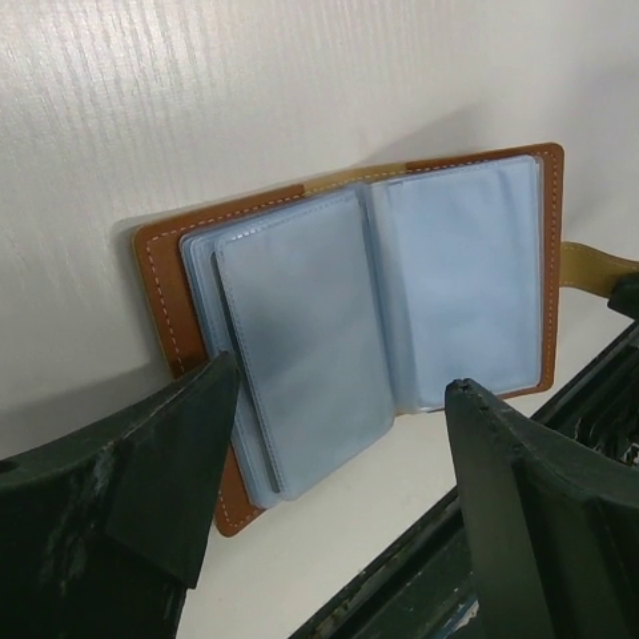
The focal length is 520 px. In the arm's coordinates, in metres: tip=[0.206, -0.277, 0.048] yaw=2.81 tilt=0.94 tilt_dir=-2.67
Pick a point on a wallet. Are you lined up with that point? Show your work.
Wallet: pixel (358, 289)
Where the gripper would land if lowered straight down: (286, 372)
Error right in the image ≈ 0.029 m
Error up in the image ≈ 0.023 m
Image right, in the arm's axes = (cos(yaw), sin(yaw)) = (cos(2.81), sin(2.81)) = (-0.946, 0.326)
Image up, in the arm's axes = (-sin(yaw), cos(yaw)) = (-0.326, -0.946)
Move = error right × image right + error up × image up = 0.029 × (-0.946, 0.326) + 0.023 × (-0.326, -0.946) = (-0.035, -0.012) m
New position = tip + move = (0.206, -0.277) + (-0.035, -0.012) = (0.171, -0.289) m
Length of the move = √((-0.035)² + (-0.012)²) = 0.037 m
Lined up (within 0.02 m)? 0.037 ≥ 0.02, so no
